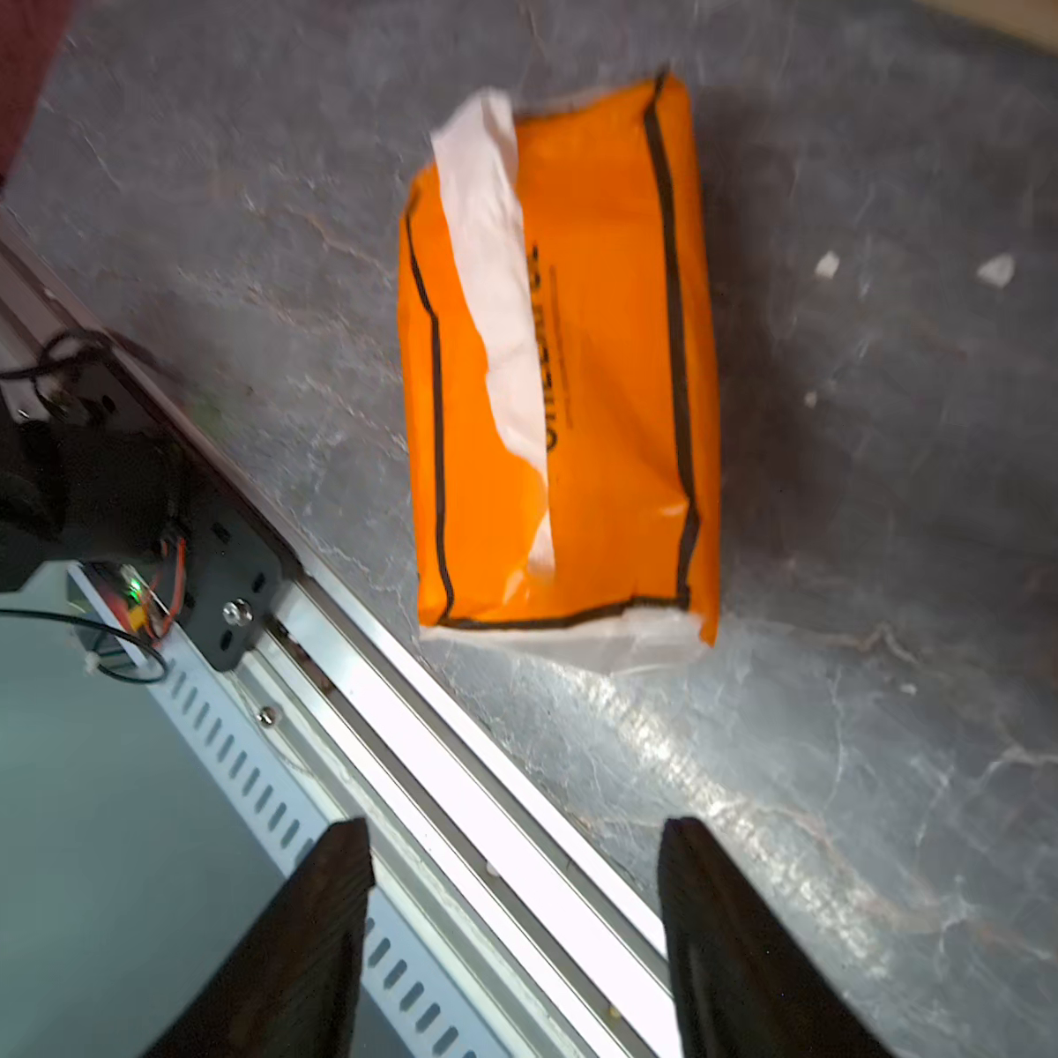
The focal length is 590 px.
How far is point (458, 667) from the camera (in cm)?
26.1
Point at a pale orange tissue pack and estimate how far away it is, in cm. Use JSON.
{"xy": [554, 277], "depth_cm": 15.8}
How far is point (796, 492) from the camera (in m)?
0.209
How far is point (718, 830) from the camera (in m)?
0.218
